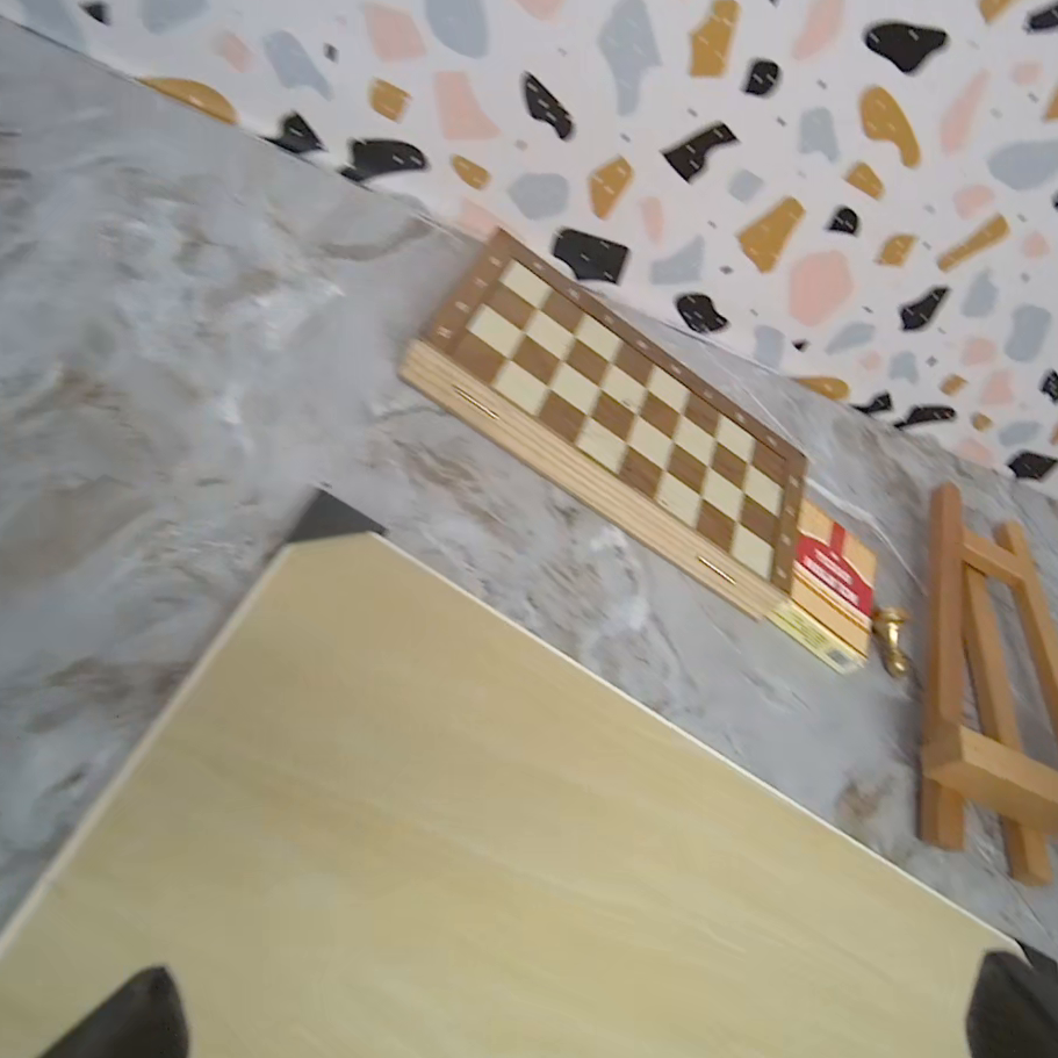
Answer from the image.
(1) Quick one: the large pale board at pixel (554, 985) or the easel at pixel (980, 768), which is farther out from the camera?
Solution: the easel
